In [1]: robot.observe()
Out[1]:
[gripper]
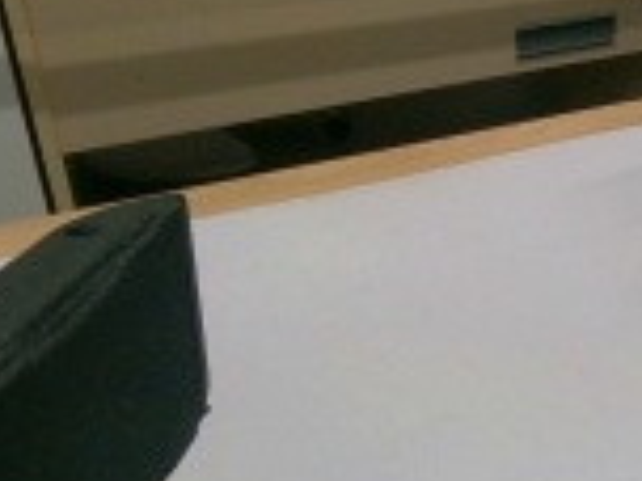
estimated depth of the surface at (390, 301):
37.8 centimeters
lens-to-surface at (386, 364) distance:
33.9 centimeters
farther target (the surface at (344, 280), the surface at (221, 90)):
the surface at (221, 90)
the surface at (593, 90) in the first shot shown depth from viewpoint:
199.4 centimeters
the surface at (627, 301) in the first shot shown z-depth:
35.2 centimeters
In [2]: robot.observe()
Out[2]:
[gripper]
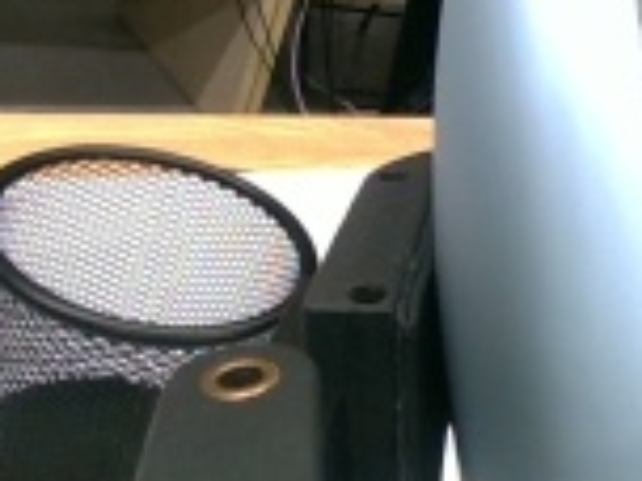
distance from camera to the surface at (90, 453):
25.8 centimeters
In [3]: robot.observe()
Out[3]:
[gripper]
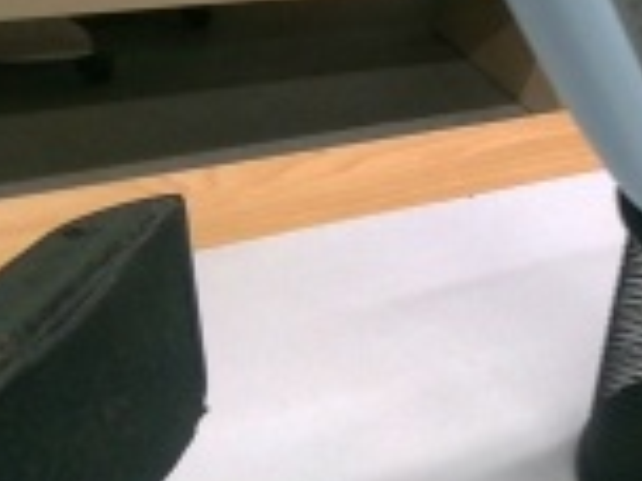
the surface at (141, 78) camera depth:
190.5 centimeters
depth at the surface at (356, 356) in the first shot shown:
34.6 centimeters
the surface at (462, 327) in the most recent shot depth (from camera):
33.0 centimeters
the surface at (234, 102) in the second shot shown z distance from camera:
181.0 centimeters
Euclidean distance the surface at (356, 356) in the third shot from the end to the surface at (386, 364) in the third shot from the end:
1.3 centimeters
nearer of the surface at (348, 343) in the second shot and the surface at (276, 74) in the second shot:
the surface at (348, 343) in the second shot
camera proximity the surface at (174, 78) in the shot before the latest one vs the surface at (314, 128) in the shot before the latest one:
the surface at (314, 128) in the shot before the latest one
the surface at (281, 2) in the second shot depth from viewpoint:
169.6 centimeters
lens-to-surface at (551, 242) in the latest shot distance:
37.4 centimeters
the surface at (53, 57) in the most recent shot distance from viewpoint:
185.5 centimeters
